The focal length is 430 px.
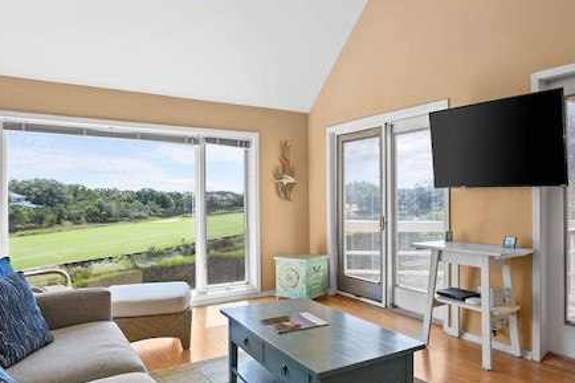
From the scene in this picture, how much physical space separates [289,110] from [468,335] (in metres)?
3.46

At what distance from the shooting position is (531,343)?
297cm

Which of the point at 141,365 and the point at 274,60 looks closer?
the point at 141,365

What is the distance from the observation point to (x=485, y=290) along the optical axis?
2.85m

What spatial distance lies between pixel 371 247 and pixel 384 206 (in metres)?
0.55

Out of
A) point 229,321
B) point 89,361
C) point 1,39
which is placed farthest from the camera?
point 1,39

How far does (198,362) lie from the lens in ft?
10.9

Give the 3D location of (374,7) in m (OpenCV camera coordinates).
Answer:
(0.93, -1.95, 4.45)

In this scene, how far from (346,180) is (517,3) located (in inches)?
108

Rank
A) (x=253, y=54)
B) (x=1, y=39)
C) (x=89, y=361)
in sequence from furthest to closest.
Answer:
(x=253, y=54) > (x=1, y=39) > (x=89, y=361)

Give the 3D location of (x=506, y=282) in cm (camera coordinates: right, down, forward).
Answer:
(165, 69, 307)

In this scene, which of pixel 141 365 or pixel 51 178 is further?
pixel 51 178

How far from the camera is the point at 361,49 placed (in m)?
4.69

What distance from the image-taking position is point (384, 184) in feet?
15.0

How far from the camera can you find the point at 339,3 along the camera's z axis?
4427mm

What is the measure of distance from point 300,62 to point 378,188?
5.60 feet

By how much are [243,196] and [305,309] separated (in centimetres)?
274

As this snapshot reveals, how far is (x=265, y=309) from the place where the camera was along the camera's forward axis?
294 cm

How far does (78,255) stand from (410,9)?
161 inches

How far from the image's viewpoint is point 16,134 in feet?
14.3

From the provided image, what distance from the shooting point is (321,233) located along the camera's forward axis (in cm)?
553

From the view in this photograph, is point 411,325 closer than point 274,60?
Yes

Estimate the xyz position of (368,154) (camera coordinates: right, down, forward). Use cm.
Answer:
(94, -42, 483)
